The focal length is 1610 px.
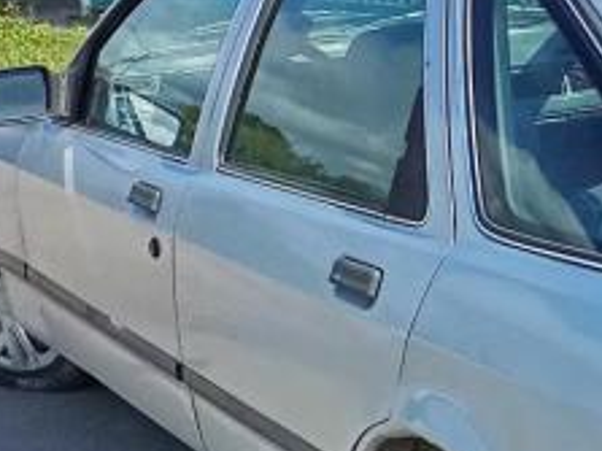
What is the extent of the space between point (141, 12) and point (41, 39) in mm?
11494

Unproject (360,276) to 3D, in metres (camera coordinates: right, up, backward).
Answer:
(0.12, -0.10, -3.17)

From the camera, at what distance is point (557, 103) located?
2.82 m

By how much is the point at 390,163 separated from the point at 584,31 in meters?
0.64

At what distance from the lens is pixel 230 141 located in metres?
3.84

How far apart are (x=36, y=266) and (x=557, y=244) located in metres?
2.67

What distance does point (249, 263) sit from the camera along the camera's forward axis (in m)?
3.58

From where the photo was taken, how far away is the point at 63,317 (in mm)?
4902

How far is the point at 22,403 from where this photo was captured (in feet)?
19.3

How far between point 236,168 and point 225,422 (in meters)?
0.61

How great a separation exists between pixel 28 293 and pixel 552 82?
108 inches

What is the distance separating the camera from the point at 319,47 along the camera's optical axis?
369 centimetres

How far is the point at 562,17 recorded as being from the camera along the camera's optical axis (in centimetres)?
277

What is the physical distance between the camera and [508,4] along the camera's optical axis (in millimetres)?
2976

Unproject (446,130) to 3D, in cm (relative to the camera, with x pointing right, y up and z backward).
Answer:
(27, 18, -303)

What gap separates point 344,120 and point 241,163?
0.39 meters

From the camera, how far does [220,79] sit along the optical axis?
3905mm

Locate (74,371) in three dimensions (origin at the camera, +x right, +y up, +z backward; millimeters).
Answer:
(-813, -527, -5886)
